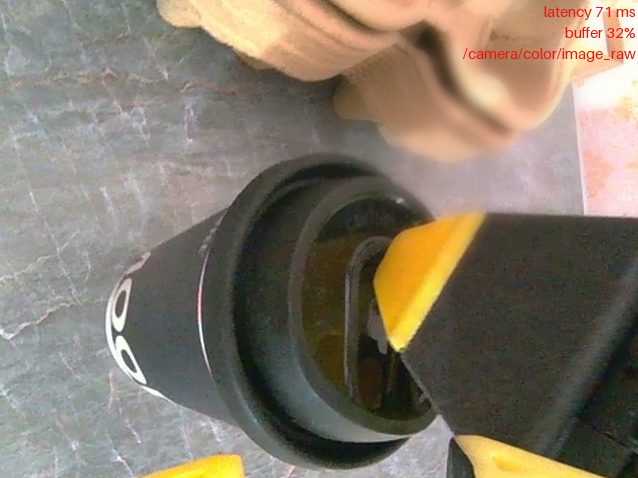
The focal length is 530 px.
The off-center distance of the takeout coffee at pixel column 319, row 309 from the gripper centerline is 7 millimetres left.
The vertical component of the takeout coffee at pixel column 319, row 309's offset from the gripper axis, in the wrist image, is 4 millimetres up.
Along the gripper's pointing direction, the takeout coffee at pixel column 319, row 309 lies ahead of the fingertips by 49 millimetres.
